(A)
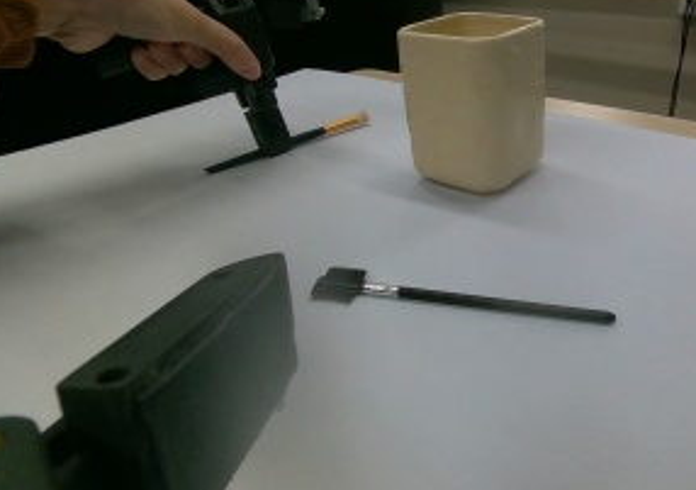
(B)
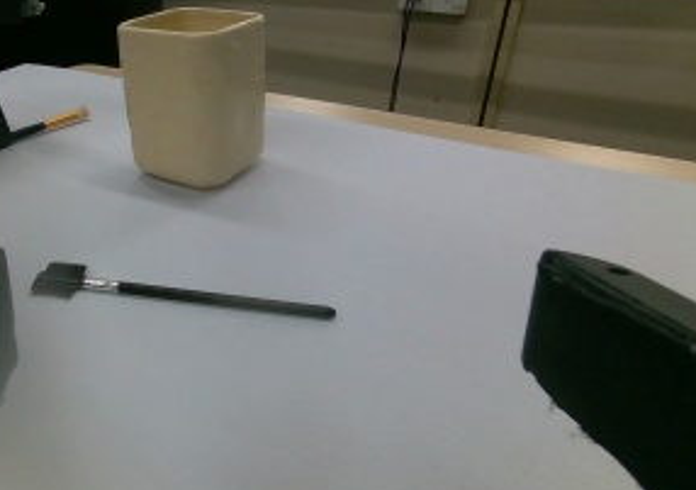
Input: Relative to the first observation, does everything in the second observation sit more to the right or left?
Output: left
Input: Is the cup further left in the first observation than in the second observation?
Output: no
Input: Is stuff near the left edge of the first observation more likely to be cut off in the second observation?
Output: yes
